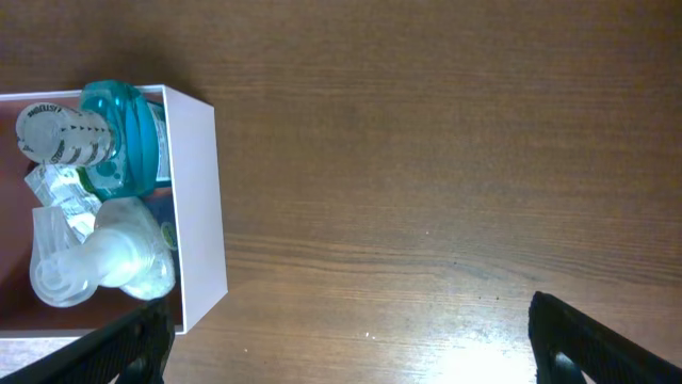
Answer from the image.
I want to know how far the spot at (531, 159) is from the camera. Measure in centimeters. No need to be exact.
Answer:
Its depth is about 34 cm.
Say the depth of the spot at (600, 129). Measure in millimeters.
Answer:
The camera is 333 mm from the spot at (600, 129).
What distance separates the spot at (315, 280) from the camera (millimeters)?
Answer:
About 354 mm.
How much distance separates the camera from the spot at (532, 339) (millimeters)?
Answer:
The depth is 89 mm.
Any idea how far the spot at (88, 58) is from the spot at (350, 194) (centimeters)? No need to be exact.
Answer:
I'd say 30 cm.
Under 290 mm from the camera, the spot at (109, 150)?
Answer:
yes
